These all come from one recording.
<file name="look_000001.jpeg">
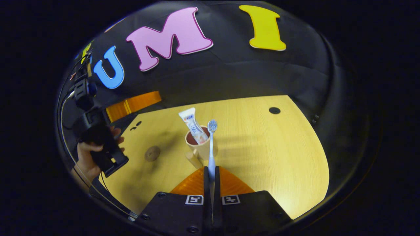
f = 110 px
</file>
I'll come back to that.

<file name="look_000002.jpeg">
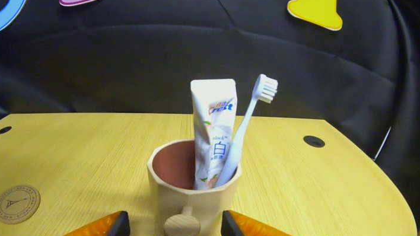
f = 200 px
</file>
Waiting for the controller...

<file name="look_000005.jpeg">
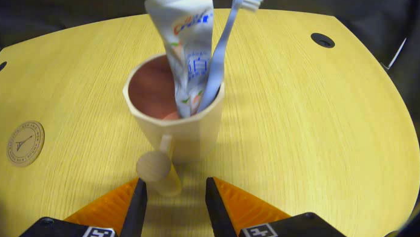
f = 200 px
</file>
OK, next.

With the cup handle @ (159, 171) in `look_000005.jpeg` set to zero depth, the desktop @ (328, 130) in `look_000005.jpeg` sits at twelve centimetres.
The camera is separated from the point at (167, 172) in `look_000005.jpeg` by ten centimetres.
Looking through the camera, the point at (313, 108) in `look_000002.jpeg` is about fifty centimetres away.
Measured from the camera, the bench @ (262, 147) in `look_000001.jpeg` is twenty-nine centimetres away.
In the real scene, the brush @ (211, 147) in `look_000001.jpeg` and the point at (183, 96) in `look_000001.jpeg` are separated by forty-eight centimetres, point to point.
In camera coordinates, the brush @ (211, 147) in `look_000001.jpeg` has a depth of sixteen centimetres.
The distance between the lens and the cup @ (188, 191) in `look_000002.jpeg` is eleven centimetres.
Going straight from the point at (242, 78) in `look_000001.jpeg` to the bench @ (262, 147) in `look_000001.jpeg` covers thirty-five centimetres.
